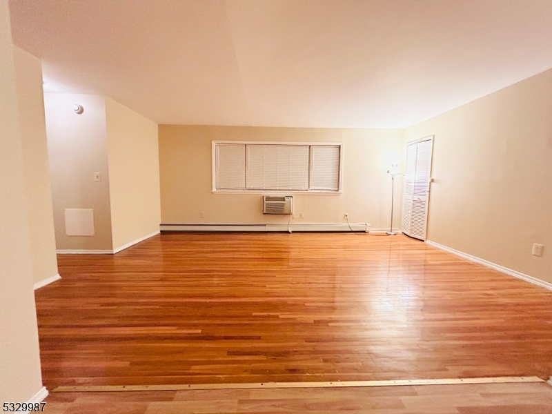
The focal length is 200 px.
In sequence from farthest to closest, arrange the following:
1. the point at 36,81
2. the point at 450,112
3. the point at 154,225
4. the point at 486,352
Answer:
the point at 154,225
the point at 450,112
the point at 36,81
the point at 486,352

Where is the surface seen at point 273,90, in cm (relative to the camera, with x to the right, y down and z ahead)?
(-3, -161, 278)

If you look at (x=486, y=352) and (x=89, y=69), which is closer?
(x=486, y=352)

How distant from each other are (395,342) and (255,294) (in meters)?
1.20

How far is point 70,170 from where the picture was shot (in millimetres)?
2961

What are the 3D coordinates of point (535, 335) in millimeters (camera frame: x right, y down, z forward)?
(1918, 950, 1482)

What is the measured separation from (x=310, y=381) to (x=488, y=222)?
3397mm

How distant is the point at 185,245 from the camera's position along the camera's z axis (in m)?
3.67

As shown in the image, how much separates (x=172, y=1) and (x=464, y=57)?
2.70 meters

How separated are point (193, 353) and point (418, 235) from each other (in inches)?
181

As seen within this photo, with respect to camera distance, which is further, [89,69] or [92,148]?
[92,148]

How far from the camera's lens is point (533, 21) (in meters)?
1.56

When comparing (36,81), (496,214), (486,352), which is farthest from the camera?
(496,214)

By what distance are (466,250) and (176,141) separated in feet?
19.1

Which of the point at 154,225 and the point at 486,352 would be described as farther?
the point at 154,225

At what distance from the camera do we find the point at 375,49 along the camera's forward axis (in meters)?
1.91

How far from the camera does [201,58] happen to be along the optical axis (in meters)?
2.04

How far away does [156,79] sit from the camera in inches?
96.5

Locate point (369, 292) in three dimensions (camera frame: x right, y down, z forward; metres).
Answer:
(0.96, 0.88, 2.07)

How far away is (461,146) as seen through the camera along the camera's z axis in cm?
323

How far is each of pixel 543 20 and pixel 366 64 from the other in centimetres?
125

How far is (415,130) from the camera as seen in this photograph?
430 cm

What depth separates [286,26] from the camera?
164 centimetres
